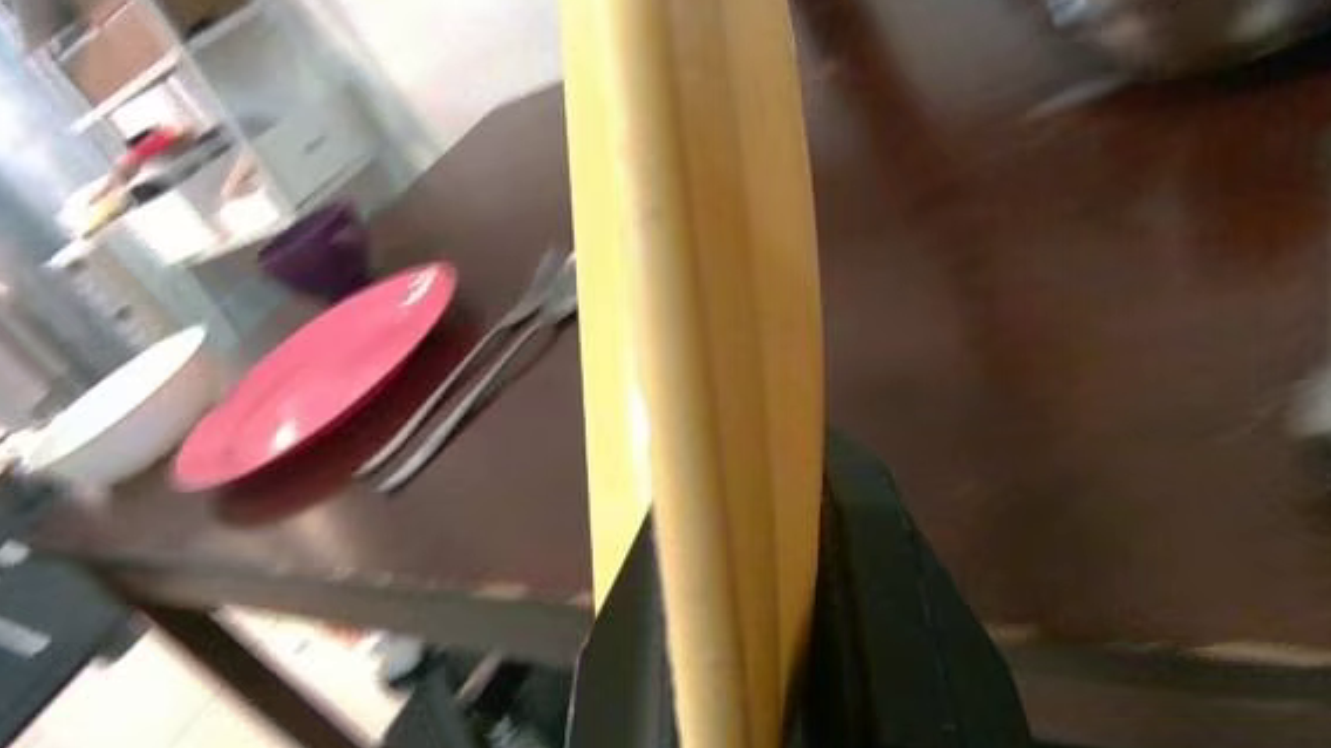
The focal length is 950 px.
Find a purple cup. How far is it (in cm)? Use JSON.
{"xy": [319, 254], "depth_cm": 72.2}
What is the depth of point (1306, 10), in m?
0.302
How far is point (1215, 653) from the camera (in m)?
0.180
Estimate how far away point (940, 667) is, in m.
0.069
